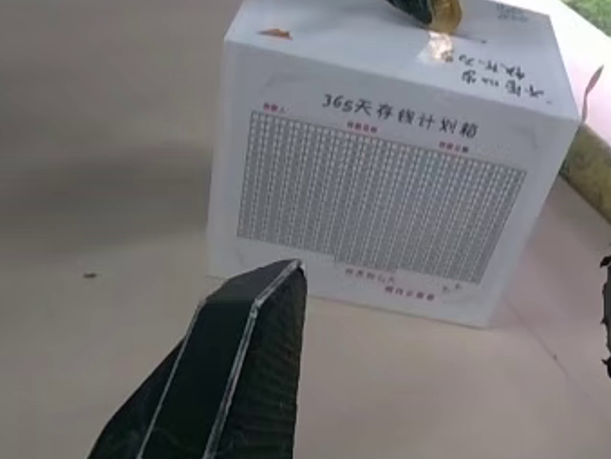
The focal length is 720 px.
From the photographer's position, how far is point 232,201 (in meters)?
0.411

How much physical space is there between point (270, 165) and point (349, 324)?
0.359 ft

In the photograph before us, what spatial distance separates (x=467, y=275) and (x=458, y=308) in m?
0.025

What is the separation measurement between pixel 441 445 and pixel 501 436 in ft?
0.119

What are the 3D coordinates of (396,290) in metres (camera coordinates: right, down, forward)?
(0.057, 0.037, 0.437)

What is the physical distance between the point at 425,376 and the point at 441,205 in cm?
10.0

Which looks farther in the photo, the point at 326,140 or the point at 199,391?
the point at 326,140

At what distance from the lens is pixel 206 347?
2.91 inches

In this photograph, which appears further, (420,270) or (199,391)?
(420,270)

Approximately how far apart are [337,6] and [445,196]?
12.6cm

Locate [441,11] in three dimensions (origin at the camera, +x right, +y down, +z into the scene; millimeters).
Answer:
(83, -133, 422)

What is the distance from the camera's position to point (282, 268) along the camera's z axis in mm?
95

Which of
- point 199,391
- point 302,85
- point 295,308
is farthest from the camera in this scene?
point 302,85

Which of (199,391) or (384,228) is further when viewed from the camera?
(384,228)

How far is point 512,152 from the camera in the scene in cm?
37.5

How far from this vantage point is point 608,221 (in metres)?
0.545

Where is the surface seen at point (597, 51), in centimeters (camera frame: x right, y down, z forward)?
(31.7, -19.5, 73.7)

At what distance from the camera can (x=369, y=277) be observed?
1.426 ft

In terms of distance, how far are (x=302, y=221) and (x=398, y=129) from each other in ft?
0.268

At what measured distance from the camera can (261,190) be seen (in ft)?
1.325

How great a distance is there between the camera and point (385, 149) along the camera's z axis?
0.380 m

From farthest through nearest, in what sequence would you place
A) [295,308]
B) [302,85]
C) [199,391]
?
1. [302,85]
2. [295,308]
3. [199,391]

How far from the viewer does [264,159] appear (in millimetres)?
392
